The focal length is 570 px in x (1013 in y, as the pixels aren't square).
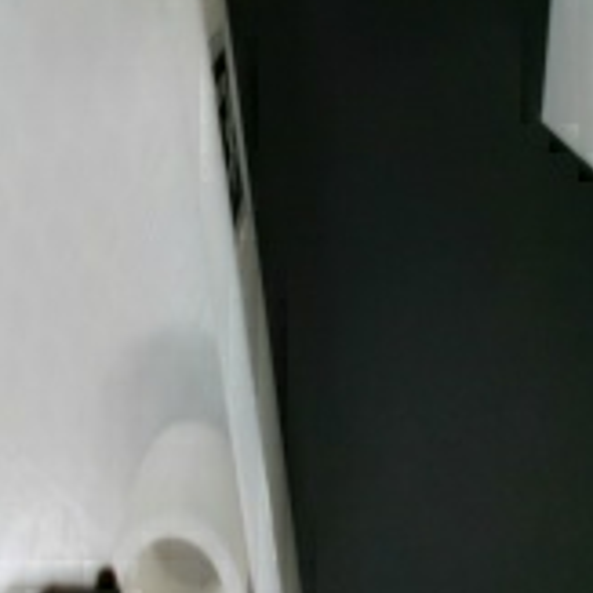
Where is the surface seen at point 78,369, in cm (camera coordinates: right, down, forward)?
(-5.8, 1.1, 15.5)

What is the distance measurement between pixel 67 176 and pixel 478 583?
131 mm

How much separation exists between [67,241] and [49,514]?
0.046m

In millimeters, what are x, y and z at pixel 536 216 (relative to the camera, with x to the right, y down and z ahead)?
(63, -12, 148)

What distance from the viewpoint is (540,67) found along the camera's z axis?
0.141 m

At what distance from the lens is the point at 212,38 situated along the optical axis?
118 mm

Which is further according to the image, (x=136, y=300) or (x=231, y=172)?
(x=136, y=300)

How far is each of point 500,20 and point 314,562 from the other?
9.8 cm

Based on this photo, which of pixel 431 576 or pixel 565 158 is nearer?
pixel 565 158

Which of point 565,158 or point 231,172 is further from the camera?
point 565,158

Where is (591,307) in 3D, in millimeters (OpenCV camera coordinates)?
(80, 2, 153)

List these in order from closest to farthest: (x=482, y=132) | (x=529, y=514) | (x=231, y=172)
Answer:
(x=231, y=172)
(x=482, y=132)
(x=529, y=514)

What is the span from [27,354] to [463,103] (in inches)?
4.65

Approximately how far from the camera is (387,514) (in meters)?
0.166

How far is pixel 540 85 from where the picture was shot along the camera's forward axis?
0.464 ft

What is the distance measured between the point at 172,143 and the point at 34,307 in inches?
1.74

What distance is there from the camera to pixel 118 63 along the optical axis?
140 millimetres

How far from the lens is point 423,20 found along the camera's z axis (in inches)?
5.46

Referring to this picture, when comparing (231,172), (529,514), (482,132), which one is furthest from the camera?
(529,514)

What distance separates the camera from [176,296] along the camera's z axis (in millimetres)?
151

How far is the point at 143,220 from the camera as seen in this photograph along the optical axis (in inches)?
5.79

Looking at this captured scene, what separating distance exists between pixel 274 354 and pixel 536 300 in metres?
0.071

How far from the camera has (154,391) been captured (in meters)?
0.156
